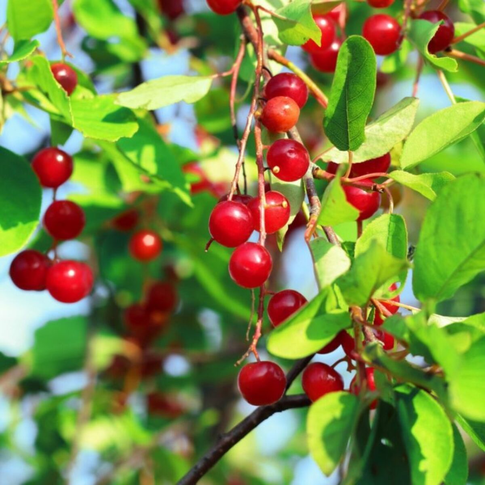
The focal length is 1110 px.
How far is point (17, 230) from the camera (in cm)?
27.4
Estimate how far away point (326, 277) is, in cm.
21.1
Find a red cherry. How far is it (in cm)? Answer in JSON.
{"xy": [262, 382], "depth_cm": 22.9}
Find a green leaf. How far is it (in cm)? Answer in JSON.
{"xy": [351, 93], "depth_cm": 23.7}
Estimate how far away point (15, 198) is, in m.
0.281
